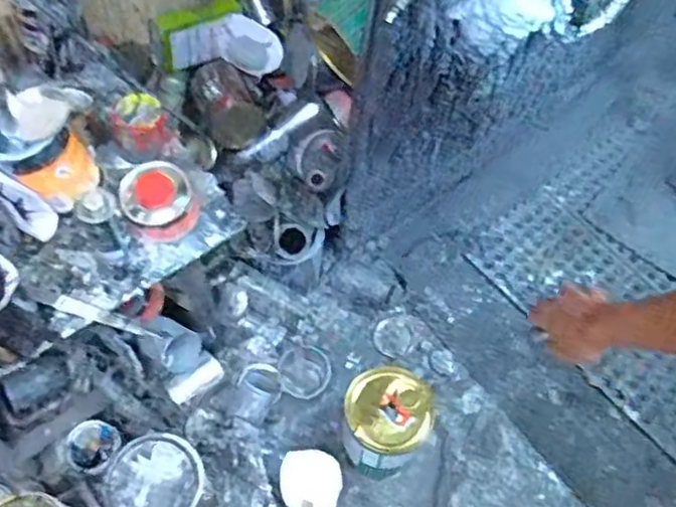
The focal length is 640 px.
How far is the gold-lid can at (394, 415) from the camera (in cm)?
123.2
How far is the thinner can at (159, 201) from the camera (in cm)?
91.0
